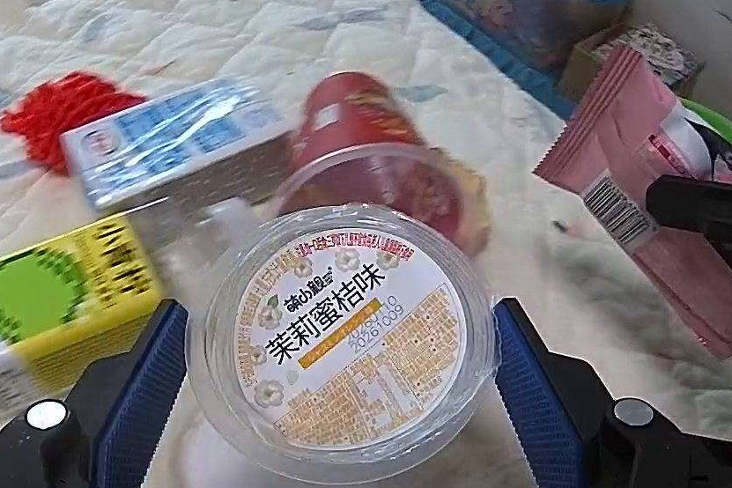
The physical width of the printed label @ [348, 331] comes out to 53 mm.
